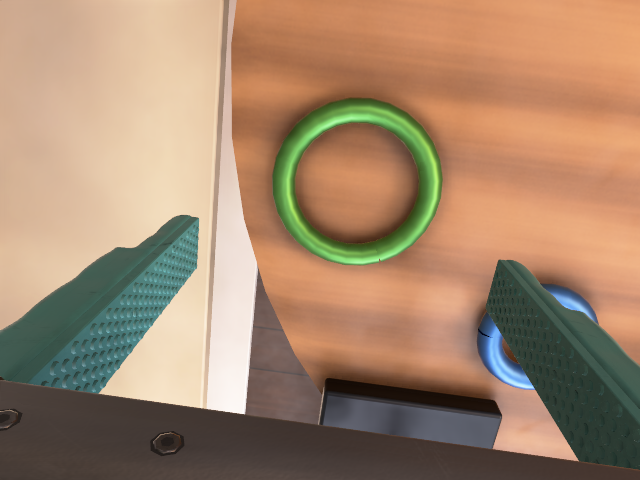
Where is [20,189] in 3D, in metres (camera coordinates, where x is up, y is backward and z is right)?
(0.057, -0.534, -0.337)

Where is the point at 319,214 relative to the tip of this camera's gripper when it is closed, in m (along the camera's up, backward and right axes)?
(0.026, -0.084, -0.011)

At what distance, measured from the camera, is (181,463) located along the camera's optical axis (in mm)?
65

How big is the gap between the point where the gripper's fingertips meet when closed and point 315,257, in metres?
0.094

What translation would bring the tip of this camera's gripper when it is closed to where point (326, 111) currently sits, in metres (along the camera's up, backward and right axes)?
(0.080, -0.051, -0.007)

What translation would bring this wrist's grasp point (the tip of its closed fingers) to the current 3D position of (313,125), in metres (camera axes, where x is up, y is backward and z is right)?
(0.073, -0.053, -0.014)

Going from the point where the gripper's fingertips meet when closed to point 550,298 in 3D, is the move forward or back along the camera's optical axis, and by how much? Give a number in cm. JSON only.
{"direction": "back", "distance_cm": 4.1}

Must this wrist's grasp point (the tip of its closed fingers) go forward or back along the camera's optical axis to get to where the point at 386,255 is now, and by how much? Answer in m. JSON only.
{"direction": "forward", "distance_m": 0.076}

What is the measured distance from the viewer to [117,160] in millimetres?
518

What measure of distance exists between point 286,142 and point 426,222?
0.093 metres

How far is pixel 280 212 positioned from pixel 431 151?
0.093 metres

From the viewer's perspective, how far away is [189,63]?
1.580 ft

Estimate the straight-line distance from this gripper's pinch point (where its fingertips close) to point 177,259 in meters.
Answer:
0.071

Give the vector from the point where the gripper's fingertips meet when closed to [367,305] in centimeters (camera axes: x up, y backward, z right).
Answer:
(-3.3, -10.3, 2.0)

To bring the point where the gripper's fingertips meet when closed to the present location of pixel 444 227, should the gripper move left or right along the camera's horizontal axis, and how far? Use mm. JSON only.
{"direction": "right", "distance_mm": 65}

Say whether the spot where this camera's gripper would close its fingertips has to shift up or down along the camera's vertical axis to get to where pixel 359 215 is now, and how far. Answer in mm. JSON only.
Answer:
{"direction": "up", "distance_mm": 25}

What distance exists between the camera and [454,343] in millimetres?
317

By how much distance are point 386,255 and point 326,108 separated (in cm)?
9.2

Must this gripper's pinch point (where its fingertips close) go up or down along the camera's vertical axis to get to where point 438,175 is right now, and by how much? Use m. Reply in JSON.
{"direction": "up", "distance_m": 0.047}

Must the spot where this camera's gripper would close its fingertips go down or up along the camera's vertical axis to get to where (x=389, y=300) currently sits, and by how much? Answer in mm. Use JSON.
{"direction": "down", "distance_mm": 29}
